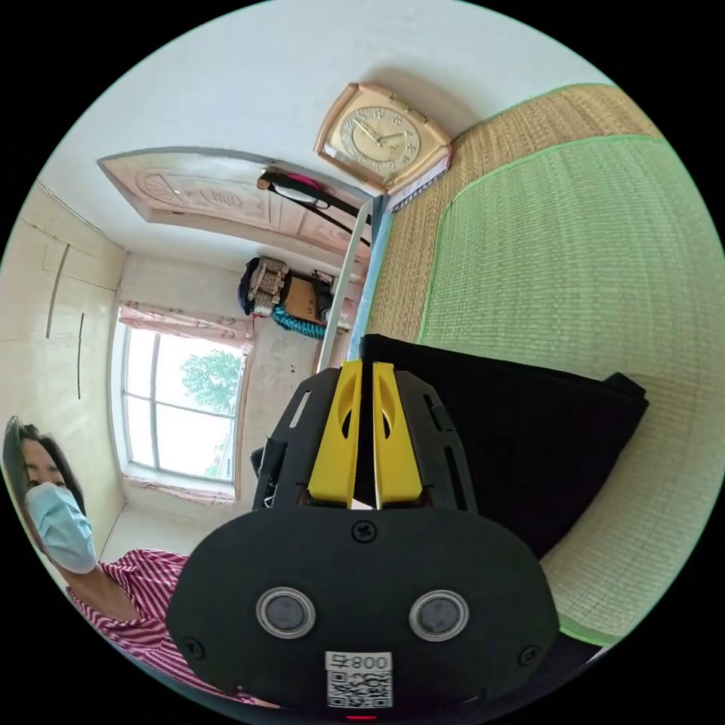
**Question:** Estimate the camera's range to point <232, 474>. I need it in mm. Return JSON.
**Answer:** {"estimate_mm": 3801}

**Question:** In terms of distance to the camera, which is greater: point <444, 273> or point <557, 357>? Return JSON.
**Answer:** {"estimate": "point <444, 273>"}

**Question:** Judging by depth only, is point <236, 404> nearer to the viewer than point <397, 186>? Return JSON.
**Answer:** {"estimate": false}

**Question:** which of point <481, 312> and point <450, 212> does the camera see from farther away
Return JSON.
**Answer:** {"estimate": "point <450, 212>"}

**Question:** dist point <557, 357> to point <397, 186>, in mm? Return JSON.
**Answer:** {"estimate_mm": 1144}

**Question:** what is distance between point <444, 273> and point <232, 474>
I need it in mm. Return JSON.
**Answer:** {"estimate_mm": 5205}

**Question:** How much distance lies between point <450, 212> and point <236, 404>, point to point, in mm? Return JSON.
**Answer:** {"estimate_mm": 4242}

